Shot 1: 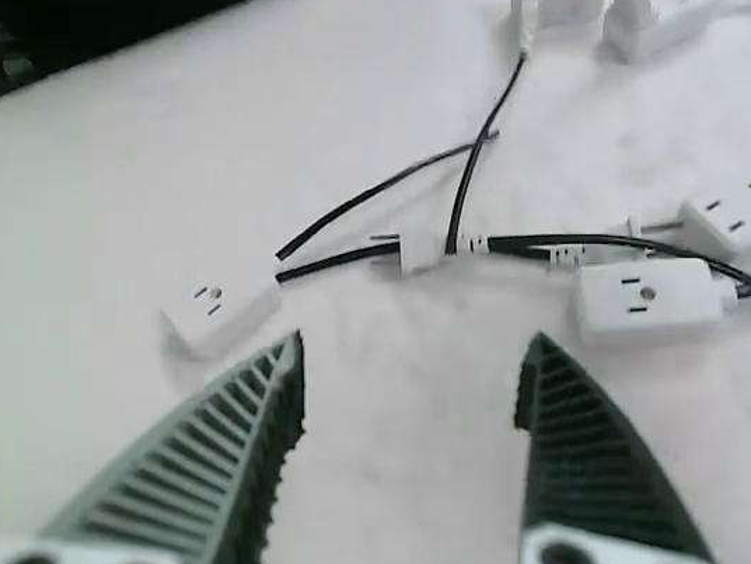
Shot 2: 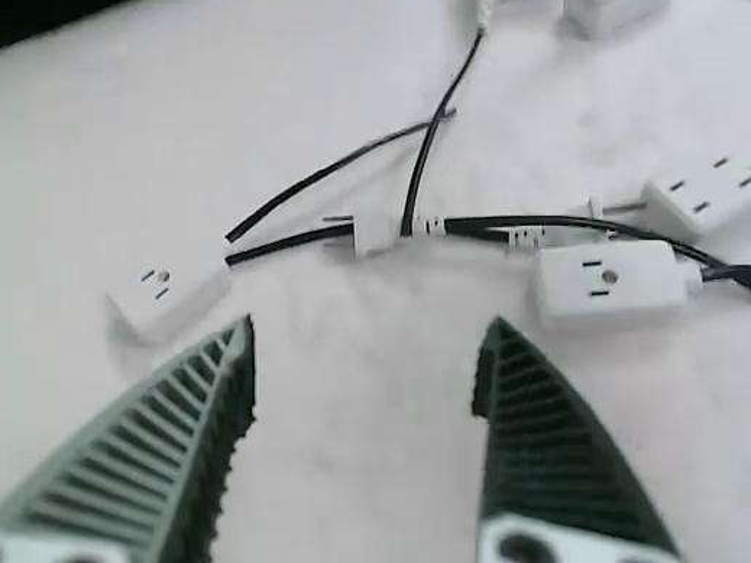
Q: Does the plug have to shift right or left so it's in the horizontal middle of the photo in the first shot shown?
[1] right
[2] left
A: [2] left
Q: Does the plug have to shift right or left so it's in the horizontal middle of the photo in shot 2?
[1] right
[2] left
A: [2] left
